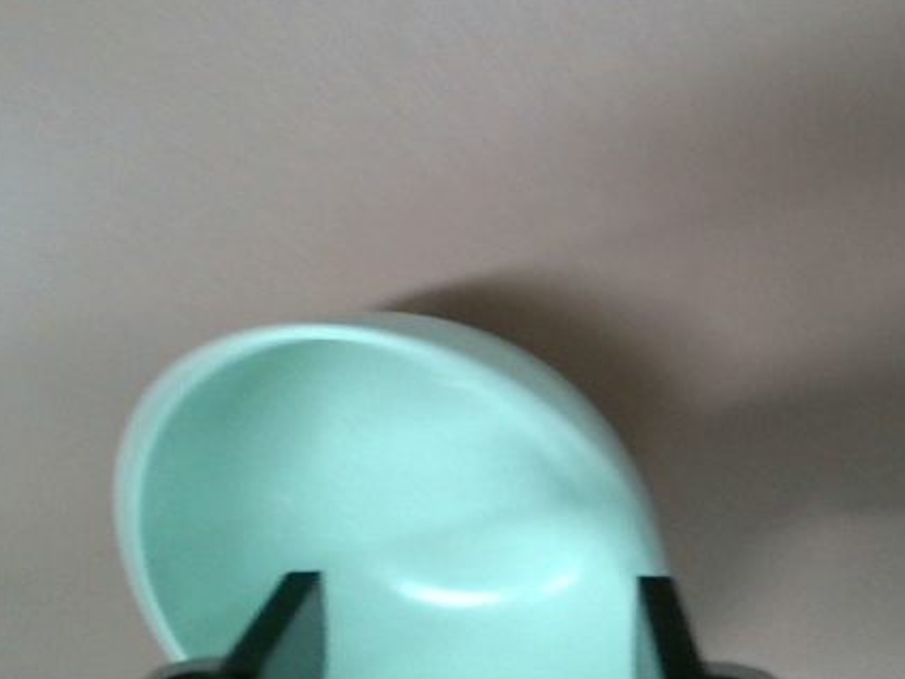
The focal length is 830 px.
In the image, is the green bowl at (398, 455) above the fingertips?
yes
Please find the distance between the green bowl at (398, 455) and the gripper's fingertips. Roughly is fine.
approx 7 centimetres
